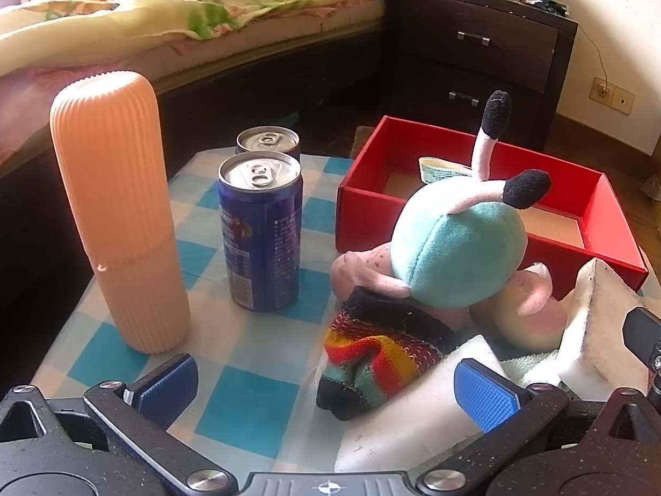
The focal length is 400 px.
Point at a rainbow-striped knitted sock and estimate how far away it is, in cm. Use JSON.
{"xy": [372, 352], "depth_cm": 22.2}
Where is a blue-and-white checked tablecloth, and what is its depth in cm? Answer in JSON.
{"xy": [244, 389], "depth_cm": 25.6}
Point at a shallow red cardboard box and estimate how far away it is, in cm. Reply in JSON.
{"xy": [619, 228], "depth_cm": 32.5}
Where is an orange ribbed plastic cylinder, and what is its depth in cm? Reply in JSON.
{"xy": [120, 212], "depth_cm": 18.3}
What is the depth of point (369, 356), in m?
0.223
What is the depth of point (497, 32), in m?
0.871
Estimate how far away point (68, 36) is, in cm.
33.2
